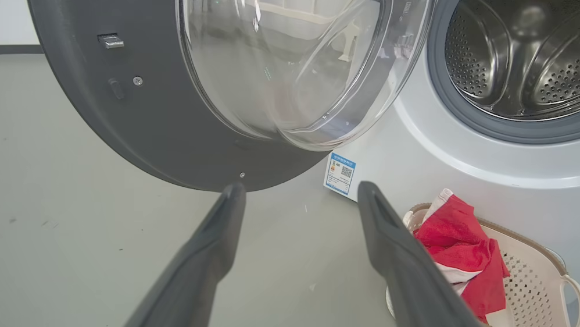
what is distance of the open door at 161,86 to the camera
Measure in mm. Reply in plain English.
From where the picture was taken, the open door at 161,86 is about 241 mm away.
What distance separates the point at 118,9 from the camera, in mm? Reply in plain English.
In this image, the depth of the point at 118,9 is roughly 194 mm.
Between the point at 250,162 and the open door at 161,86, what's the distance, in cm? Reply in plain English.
The direct distance between the point at 250,162 and the open door at 161,86 works out to 15.4 cm.
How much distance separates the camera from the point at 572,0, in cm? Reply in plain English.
Measured from the camera, the point at 572,0 is 47.7 cm away.
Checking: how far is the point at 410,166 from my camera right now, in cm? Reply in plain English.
In camera coordinates, the point at 410,166 has a depth of 58.4 cm.
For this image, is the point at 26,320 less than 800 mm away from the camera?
Yep.
